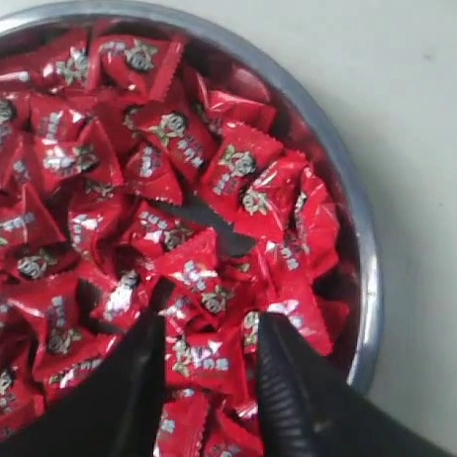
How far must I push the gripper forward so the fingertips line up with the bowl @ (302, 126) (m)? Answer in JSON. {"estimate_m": 0.093}
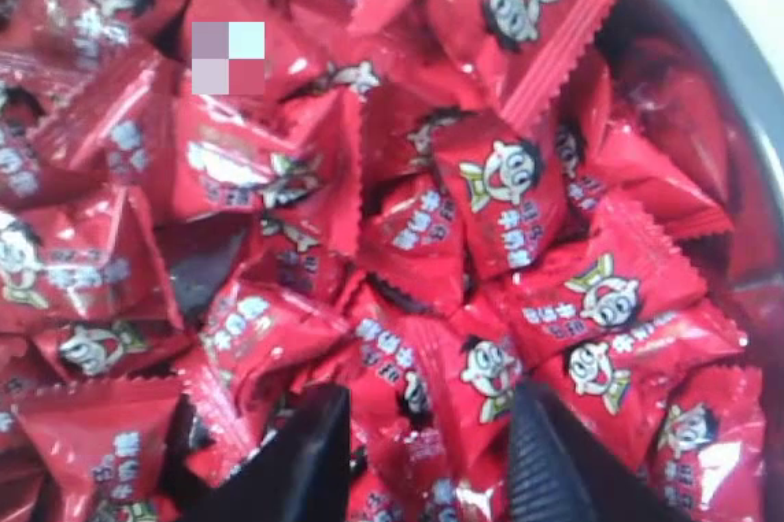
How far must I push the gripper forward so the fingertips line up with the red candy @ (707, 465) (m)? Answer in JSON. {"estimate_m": 0.006}
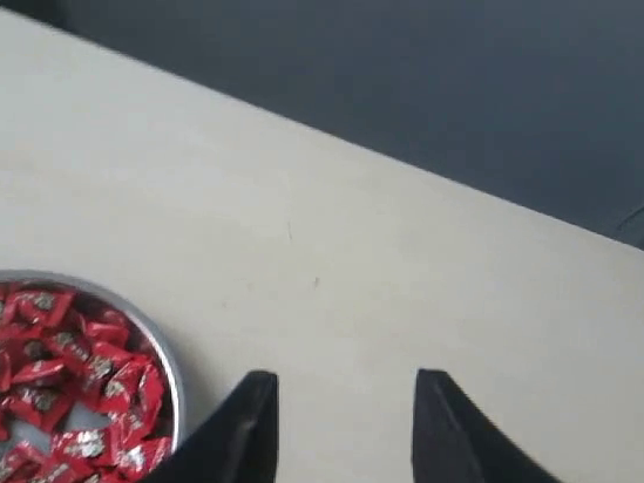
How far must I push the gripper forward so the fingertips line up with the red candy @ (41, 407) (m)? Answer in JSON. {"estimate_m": 0.231}
